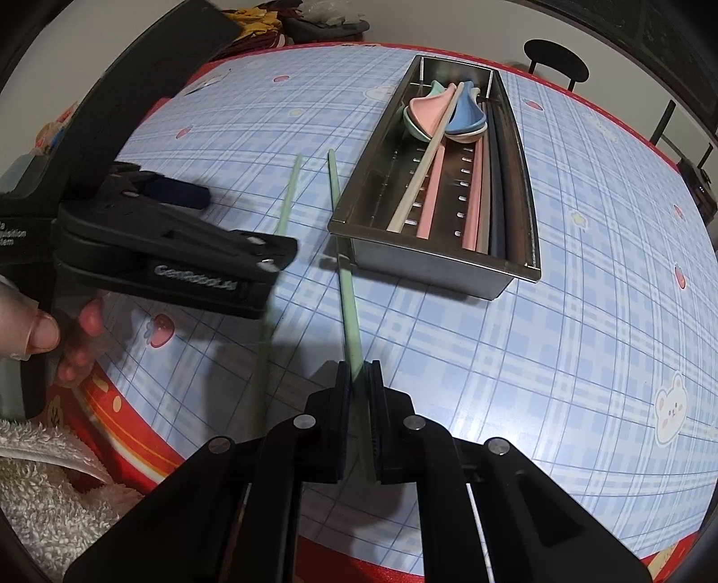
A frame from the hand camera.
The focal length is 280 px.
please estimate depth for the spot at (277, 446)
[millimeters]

64 mm

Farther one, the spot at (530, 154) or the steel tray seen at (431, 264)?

The spot at (530, 154)

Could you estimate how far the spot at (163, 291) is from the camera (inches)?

2.7 in

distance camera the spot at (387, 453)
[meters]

0.068 m

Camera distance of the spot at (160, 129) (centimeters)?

29.6 cm

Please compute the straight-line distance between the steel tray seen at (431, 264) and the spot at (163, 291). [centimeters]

10.9 cm

